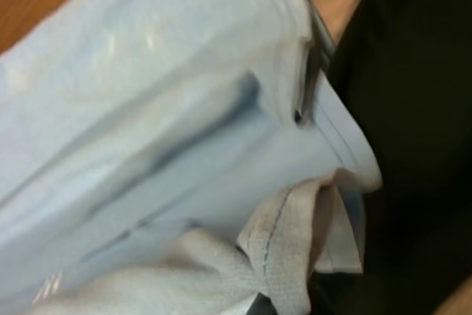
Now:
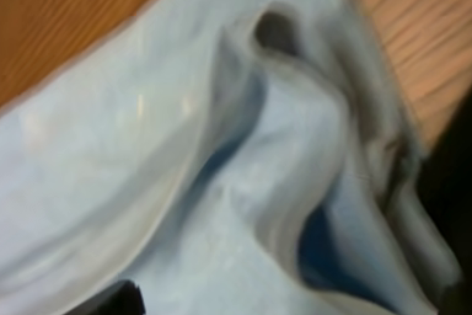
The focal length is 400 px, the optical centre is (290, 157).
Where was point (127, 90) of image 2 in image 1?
[99, 33]
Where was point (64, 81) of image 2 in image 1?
[44, 32]
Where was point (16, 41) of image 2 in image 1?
[0, 1]
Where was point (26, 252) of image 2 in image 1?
[9, 195]
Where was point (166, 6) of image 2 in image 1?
out of view
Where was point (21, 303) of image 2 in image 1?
[5, 244]
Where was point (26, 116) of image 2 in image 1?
[10, 67]
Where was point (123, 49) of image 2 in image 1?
out of view
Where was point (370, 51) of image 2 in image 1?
out of view
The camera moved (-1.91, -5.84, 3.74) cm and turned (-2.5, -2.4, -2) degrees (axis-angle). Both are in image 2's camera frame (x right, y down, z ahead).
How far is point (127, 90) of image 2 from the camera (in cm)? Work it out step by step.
Match in image 1: (99, 33)
Lens distortion: small
Corrected for the turn = (99, 33) rotated by (2.5, 2.4, 2) degrees = (121, 10)
Parallax in y = 10 - 90 = -80 px
Pixels from centre = 10 - 157 = -147 px
Depth = (focal length * move down - pixels from centre * move ahead) / parallax = (400 * (-5.84) - (-147) * 3.74) / (-80) = (-2336 - (-549.78)) / (-80) = -1786.22 / (-80) = 22.3 cm
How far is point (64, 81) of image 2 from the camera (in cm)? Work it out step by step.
Match in image 1: (44, 32)
Lens distortion: small
Corrected for the turn = (44, 32) rotated by (2.5, 2.4, 2) degrees = (68, 8)
Parallax in y = 8 - 81 = -73 px
Pixels from centre = 8 - 157 = -149 px
Depth = (focal length * move down - pixels from centre * move ahead) / parallax = (400 * (-5.84) - (-149) * 3.74) / (-73) = (-2336 - (-557.26)) / (-73) = -1778.74 / (-73) = 24.4 cm
